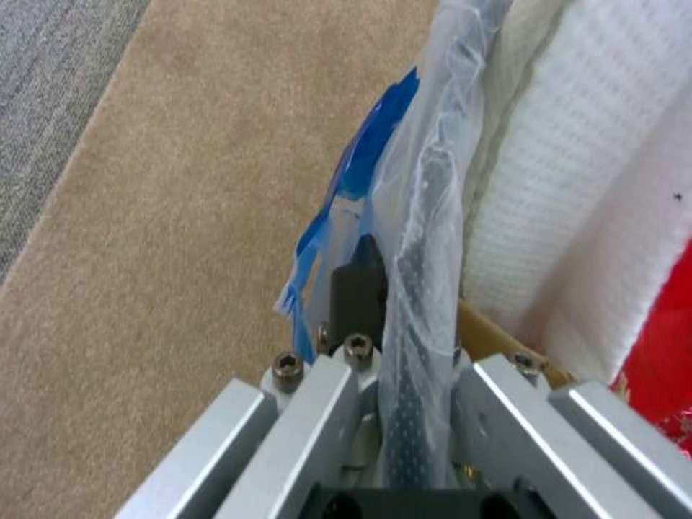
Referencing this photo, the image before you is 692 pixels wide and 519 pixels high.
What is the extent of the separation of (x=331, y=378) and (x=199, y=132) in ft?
1.49

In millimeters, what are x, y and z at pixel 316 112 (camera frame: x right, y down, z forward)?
(-45, -163, 512)

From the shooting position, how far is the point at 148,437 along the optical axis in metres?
0.34

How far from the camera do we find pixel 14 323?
1.167 feet

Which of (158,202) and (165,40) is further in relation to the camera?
(165,40)

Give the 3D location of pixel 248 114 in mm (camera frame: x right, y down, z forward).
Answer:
(-138, -154, 490)

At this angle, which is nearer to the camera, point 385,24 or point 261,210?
point 261,210

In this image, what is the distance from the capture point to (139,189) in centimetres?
42.5

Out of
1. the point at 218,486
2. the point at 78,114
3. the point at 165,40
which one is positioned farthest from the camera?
the point at 165,40

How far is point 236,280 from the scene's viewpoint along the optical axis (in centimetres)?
41.1

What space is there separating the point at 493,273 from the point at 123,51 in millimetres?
565

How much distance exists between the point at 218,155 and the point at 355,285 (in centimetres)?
40.0

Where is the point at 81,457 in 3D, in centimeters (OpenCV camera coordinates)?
(-25.2, 13.8, 32.9)

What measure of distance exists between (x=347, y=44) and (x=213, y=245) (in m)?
0.33

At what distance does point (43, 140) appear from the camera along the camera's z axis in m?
0.43

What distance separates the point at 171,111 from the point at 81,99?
0.12 meters

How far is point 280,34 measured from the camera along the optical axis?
21.66 inches

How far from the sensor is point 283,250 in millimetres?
433

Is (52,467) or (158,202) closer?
(52,467)

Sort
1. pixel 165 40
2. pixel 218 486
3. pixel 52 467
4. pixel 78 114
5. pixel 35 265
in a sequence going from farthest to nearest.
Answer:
pixel 165 40 → pixel 78 114 → pixel 35 265 → pixel 52 467 → pixel 218 486

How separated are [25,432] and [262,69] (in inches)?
16.76

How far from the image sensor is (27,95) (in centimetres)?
44.6

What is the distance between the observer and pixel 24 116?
1.428 ft
